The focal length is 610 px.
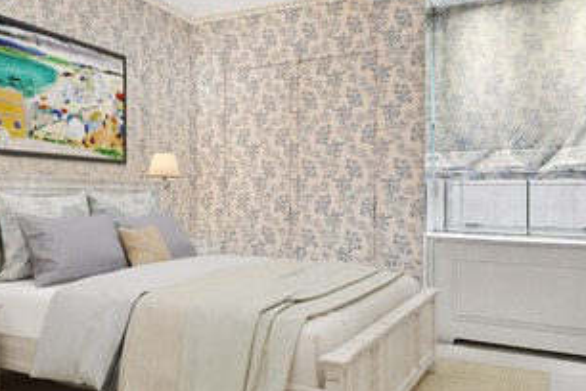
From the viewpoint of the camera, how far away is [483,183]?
5.17 m

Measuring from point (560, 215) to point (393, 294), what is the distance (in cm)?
228

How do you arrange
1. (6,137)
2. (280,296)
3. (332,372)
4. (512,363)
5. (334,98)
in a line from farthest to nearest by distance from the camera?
(334,98) > (512,363) > (6,137) > (280,296) > (332,372)

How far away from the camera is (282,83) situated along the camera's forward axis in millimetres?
5456

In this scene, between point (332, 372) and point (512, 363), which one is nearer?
point (332, 372)

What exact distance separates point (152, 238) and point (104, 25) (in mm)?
1835

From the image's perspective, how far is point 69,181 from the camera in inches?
154

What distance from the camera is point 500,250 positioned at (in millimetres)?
4736

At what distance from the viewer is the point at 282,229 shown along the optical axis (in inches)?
215

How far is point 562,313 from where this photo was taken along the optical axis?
4.59 m

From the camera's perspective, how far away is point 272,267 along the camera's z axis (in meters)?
3.55

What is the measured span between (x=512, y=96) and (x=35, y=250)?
144 inches

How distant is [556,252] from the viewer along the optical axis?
4.61m

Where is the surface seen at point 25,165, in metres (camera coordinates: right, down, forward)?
(-1.74, -0.19, 3.70)

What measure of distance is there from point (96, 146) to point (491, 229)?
3166mm

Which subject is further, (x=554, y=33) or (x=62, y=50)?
(x=554, y=33)

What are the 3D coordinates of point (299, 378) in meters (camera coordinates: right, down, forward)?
(0.01, 0.68, 2.29)

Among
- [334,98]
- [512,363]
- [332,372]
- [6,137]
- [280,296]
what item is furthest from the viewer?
[334,98]

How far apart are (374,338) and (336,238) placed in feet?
9.02

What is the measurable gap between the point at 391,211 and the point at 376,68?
1168mm

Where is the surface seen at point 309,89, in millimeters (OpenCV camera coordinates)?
(109, -915, 5359)

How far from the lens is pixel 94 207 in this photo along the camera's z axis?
3863mm

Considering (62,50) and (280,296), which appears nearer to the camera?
(280,296)
